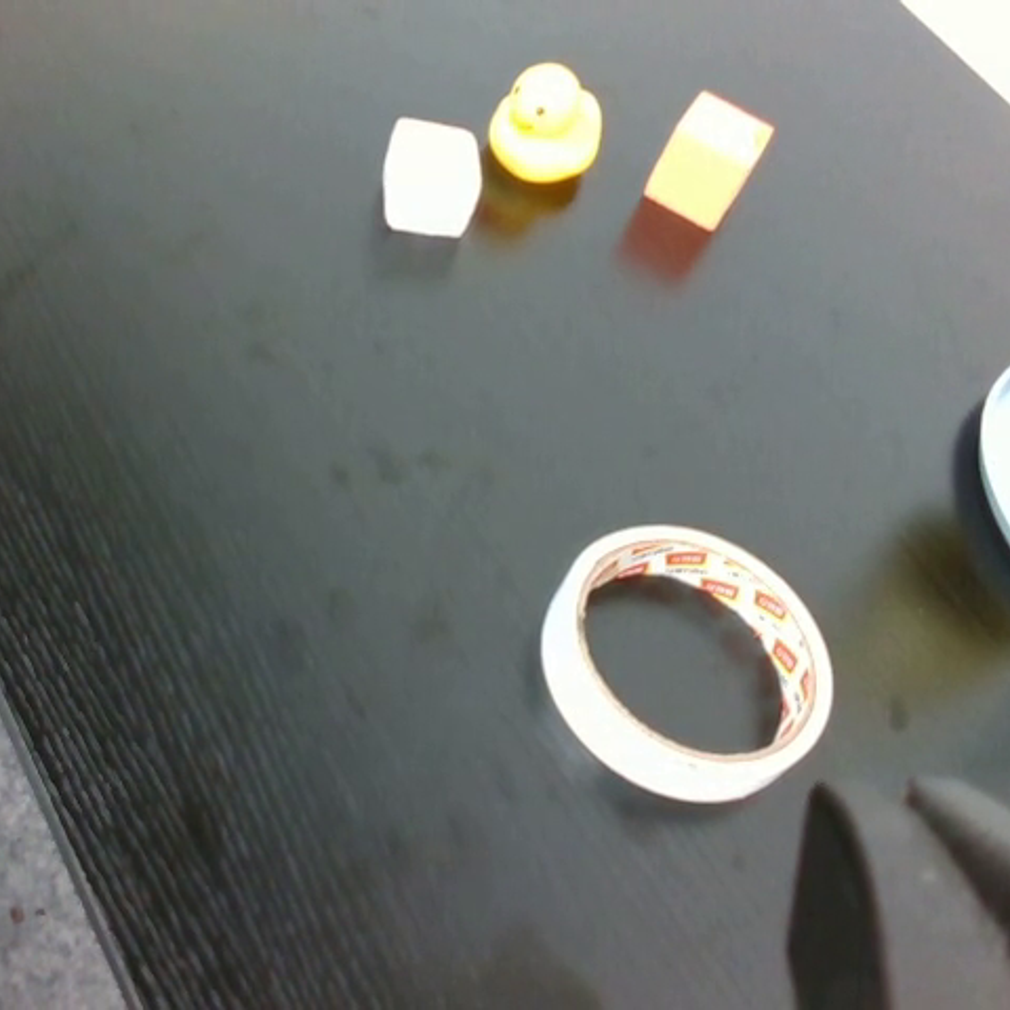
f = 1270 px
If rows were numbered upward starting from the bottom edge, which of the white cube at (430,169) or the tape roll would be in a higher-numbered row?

The white cube.

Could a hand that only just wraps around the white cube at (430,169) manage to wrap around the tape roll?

No.

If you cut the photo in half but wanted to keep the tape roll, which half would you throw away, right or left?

Left.

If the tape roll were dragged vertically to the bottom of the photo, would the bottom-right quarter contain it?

Yes.

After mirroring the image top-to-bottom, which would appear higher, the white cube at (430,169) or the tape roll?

The tape roll.

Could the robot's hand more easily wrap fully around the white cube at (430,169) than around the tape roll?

Yes.

